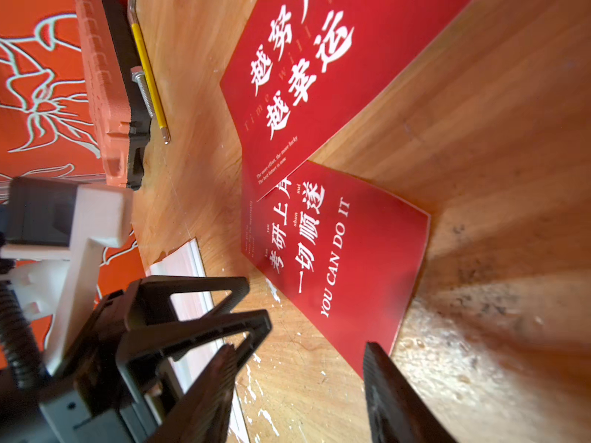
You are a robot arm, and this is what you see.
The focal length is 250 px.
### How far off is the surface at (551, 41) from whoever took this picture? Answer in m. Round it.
0.06 m

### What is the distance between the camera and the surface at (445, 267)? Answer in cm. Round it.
9 cm

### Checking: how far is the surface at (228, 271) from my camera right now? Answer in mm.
253 mm

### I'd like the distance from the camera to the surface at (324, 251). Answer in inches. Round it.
5 in

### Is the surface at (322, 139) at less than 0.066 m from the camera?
no

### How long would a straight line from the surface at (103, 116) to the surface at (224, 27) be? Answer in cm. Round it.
27 cm

